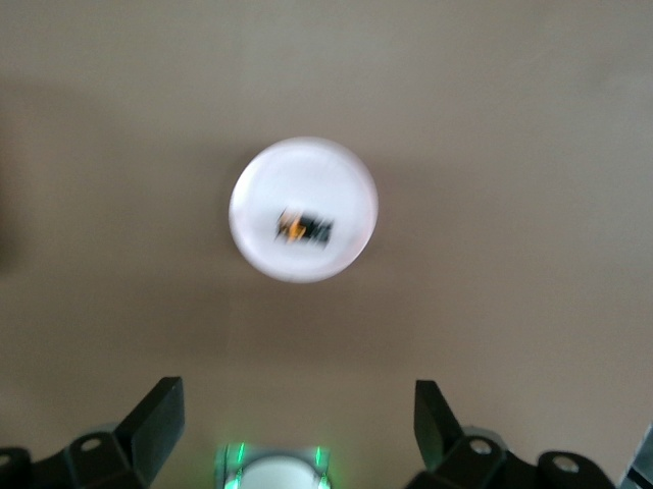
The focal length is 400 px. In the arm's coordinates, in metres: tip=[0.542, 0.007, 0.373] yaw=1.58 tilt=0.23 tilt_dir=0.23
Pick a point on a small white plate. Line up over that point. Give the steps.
Small white plate: at (309, 178)
Going straight down, the gripper lands at: (302, 195)
Offset right in the picture ≈ 0.009 m
Offset up in the picture ≈ 0.023 m
Picture right, in the arm's axes = (cos(yaw), sin(yaw)) = (cos(1.58), sin(1.58)) = (-0.009, 1.000)
Picture up, in the arm's axes = (-sin(yaw), cos(yaw)) = (-1.000, -0.009)
Move = offset right × picture right + offset up × picture up = 0.009 × (-0.009, 1.000) + 0.023 × (-1.000, -0.009) = (-0.023, 0.009) m
New position = tip + move = (0.542, 0.007) + (-0.023, 0.009) = (0.519, 0.016) m
Length of the move = √((-0.023)² + 0.009²) = 0.025 m
Lined up already (within 0.02 m)? 0.025 ≥ 0.02, so no
